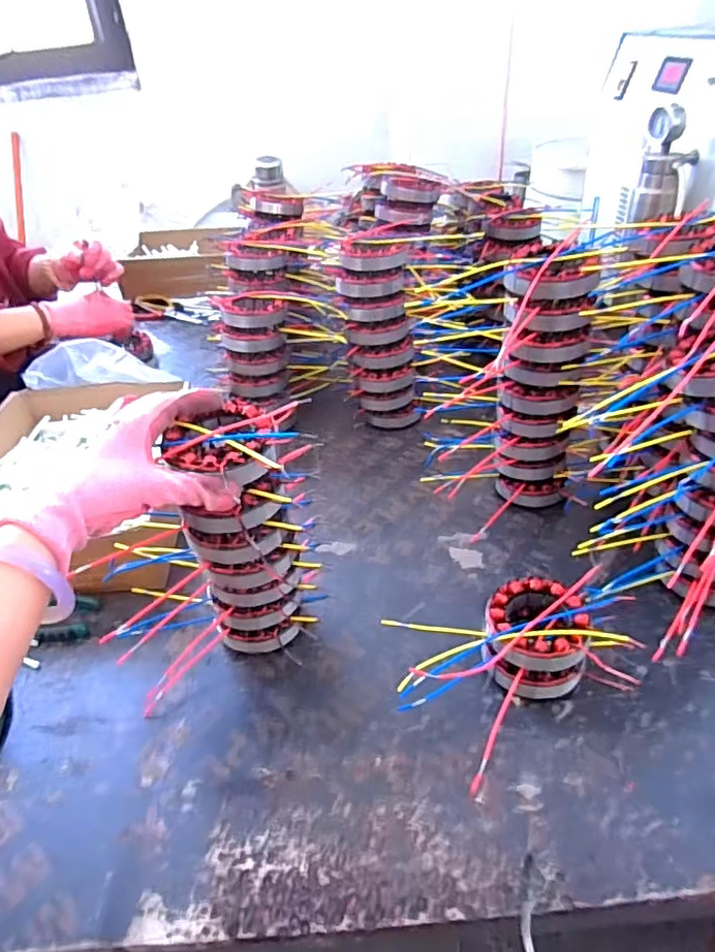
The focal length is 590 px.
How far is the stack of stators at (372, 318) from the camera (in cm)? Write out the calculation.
Endpoints: (368, 231), (383, 430)
Physical span ≈ 27.5 cm
Span in pixels = √((383 - 368)² + (430 - 231)²) = 200 px
Distance = focal length · physical span / span in pixels = 590 · 27.5 / 200 = 81.1 cm
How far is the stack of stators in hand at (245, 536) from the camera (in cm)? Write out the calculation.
Endpoints: (211, 416), (275, 652)
Physical span ≈ 20.8 cm
Span in pixels = √((275 - 211)² + (652 - 416)²) = 245 px
Distance = focal length · physical span / span in pixels = 590 · 20.8 / 245 = 50.1 cm
